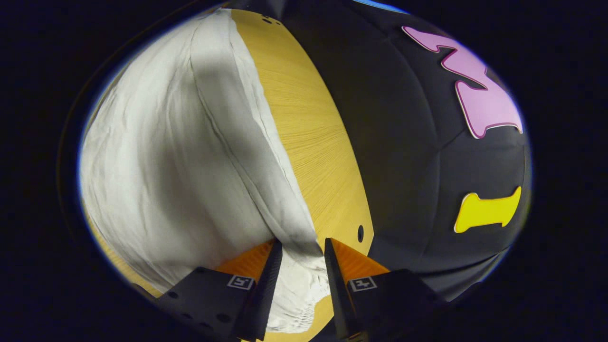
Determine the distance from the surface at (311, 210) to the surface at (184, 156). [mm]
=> ~178 millimeters
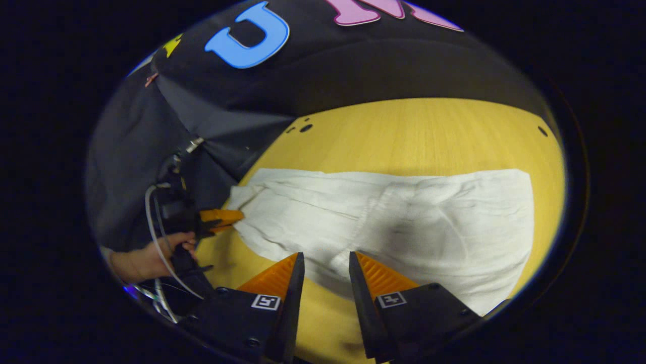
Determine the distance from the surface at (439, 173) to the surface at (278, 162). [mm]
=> ~455 millimeters
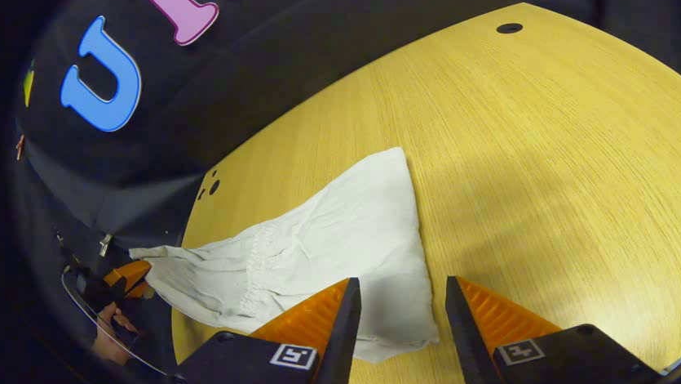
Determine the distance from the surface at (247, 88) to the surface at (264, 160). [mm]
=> ~208 millimeters
